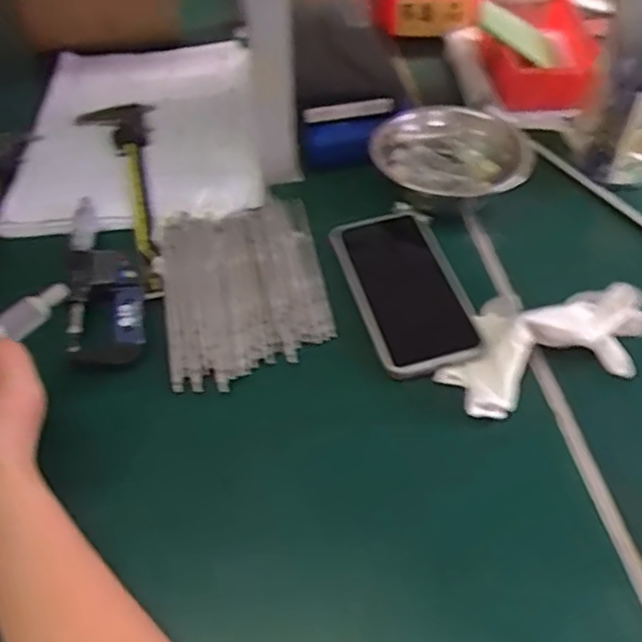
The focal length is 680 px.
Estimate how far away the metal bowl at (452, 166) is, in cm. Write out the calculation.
Opposite edges: (369, 155), (536, 156)
Actual span ≈ 14.4 cm
Apparent span = √((536 − 369)² + (156 − 155)²) = 167 px
Depth = focal length × actual span / apparent span = 680 × 14.4 / 167 = 58.6 cm
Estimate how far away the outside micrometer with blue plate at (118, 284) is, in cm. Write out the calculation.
Opposite edges: (89, 197), (89, 365)
Actual span ≈ 12.4 cm
Apparent span = 365 − 197 = 168 px
Depth = focal length × actual span / apparent span = 680 × 12.4 / 168 = 50.2 cm
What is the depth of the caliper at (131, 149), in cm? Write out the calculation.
Opposite edges: (136, 104), (146, 298)
Actual span ≈ 16.8 cm
Apparent span = √((146 − 136)² + (298 − 104)²) = 194 px
Depth = focal length × actual span / apparent span = 680 × 16.8 / 194 = 58.9 cm
